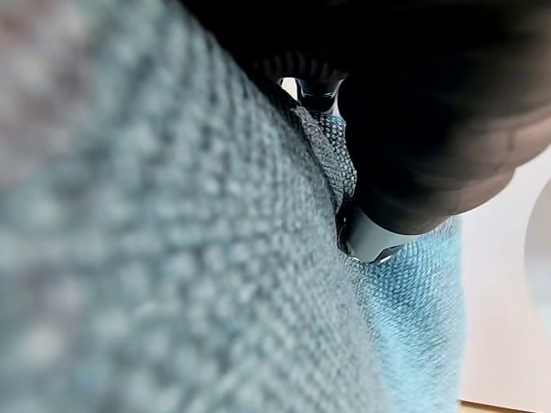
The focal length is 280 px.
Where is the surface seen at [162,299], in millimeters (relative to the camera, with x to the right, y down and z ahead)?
(-17, 14, 42)

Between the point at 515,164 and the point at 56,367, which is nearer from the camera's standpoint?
the point at 56,367

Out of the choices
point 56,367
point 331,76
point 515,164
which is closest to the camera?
point 56,367

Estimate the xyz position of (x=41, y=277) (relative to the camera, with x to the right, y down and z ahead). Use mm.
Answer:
(-33, 10, 41)

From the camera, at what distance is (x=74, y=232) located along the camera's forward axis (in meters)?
0.043

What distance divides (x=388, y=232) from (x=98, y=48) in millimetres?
73

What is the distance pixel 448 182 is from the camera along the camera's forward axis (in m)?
0.063

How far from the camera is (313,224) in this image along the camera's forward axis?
72mm

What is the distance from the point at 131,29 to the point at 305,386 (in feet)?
0.235

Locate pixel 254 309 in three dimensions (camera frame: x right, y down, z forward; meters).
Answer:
(-0.004, 0.018, 0.050)

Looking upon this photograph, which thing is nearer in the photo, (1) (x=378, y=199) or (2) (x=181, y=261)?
(2) (x=181, y=261)

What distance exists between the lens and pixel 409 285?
0.341 feet

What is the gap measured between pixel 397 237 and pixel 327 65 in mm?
53

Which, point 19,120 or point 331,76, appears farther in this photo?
point 331,76

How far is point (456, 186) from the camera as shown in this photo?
63 millimetres

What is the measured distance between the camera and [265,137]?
2.37 inches

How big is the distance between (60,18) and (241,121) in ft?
0.094

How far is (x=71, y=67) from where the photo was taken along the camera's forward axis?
0.043 m

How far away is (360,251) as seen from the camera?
91 mm

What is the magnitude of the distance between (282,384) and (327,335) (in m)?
0.022

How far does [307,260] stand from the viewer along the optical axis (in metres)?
0.068

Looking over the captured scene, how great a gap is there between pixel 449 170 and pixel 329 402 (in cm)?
6.2

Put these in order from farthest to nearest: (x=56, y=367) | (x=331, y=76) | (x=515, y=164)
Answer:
(x=331, y=76) > (x=515, y=164) > (x=56, y=367)
